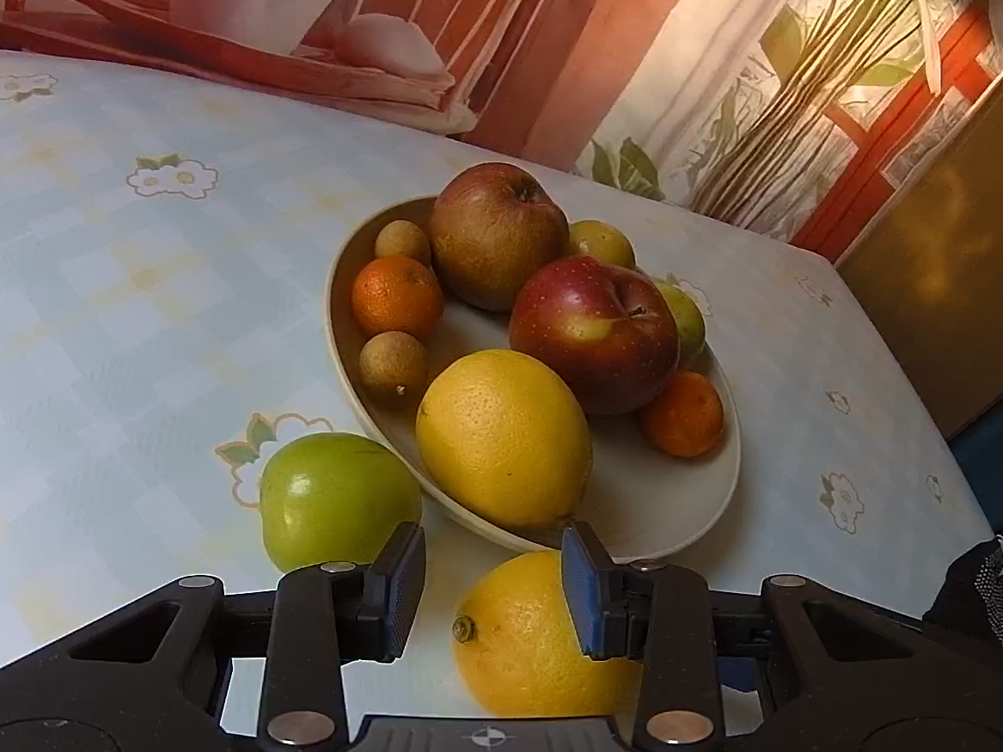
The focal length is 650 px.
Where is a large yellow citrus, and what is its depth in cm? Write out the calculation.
Position in the image: (500, 423)
Opposite edges: (424, 395), (587, 477)
Apparent size = √((587 − 424)² + (477 − 395)²) = 182 px
Physical size ≈ 5.9 cm
Depth = focal length × physical size / apparent size = 650 × 5.9 / 182 = 21.1 cm
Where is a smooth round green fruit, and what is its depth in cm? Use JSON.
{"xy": [333, 493], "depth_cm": 16.8}
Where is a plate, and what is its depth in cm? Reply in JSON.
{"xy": [648, 504], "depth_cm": 26.1}
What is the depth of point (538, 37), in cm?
46.3
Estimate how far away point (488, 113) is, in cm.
51.7
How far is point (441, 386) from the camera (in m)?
0.20
